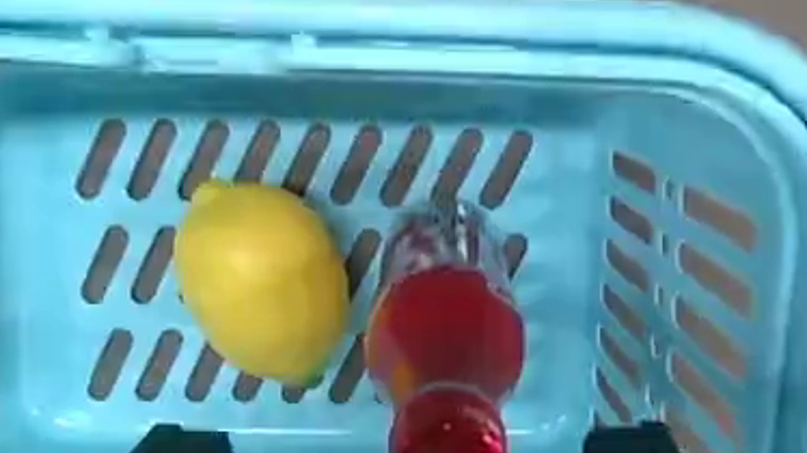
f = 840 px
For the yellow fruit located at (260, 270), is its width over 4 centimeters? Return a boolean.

True

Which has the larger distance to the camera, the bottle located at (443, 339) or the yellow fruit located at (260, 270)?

The yellow fruit.

